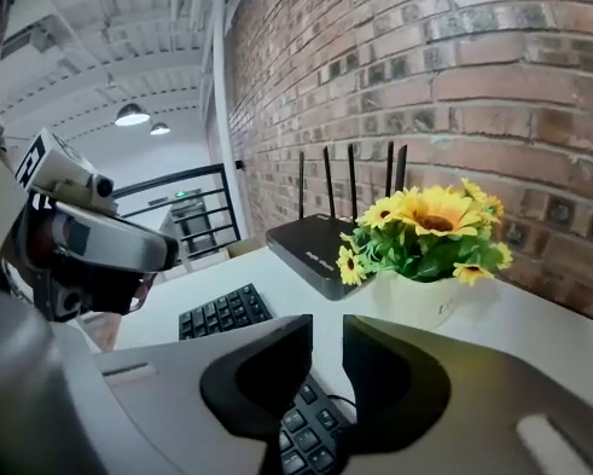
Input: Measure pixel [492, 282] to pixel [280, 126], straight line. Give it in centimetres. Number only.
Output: 90.1
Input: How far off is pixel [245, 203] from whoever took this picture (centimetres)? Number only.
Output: 171.9
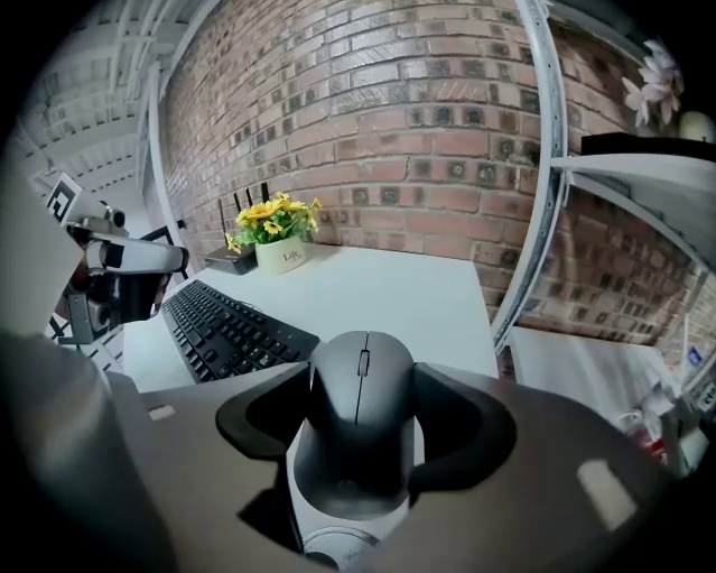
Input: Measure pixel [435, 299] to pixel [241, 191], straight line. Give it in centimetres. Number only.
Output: 82.7
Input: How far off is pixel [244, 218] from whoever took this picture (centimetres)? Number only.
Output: 32.2
